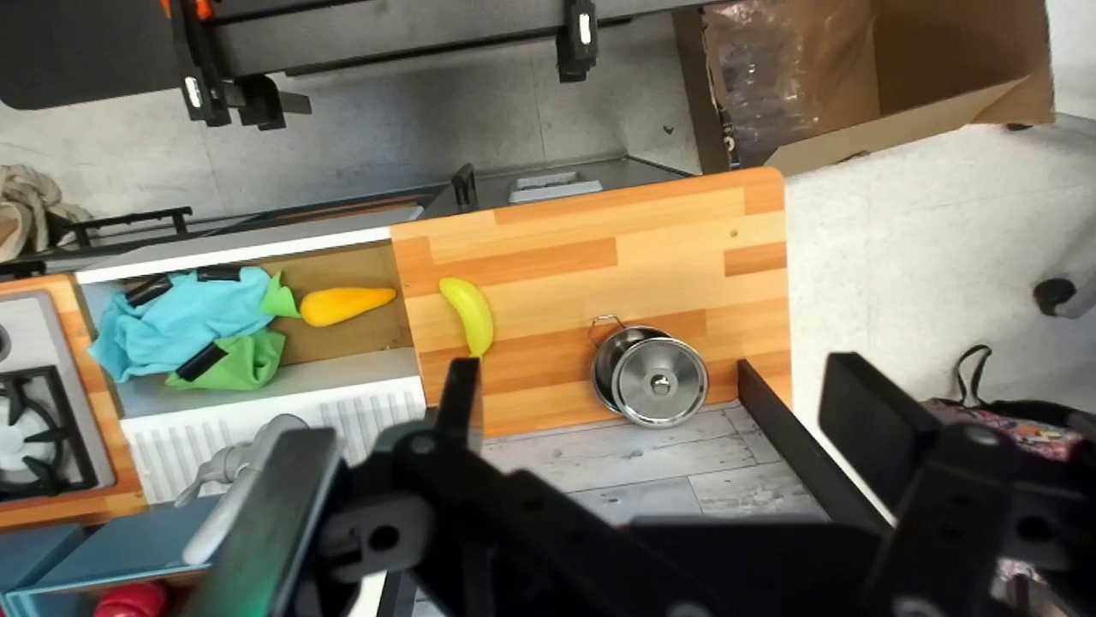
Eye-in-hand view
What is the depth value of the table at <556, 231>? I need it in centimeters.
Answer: 63.1cm from the camera.
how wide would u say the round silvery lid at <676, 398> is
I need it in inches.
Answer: 3.6in wide.
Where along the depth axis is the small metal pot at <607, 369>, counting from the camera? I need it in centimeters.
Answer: The depth is 64.6cm.
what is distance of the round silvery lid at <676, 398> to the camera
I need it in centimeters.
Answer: I'd say 62.5cm.
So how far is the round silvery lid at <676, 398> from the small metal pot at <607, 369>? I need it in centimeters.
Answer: Around 7.5cm, point to point.
